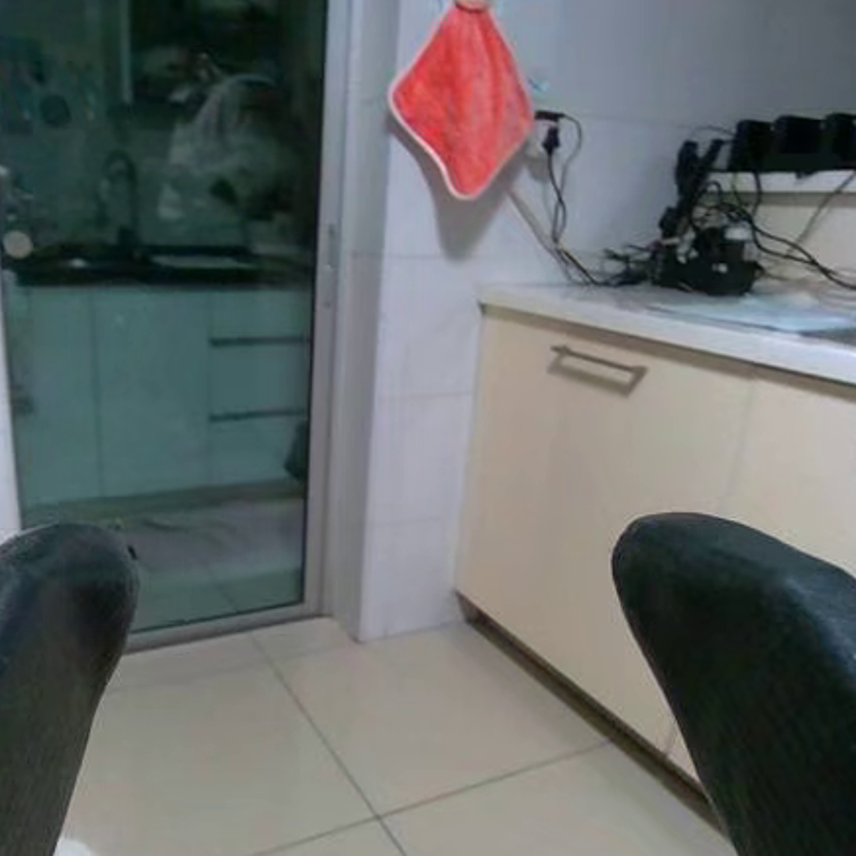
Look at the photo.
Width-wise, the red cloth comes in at 0.21 m.
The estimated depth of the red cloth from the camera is 1.25 m.
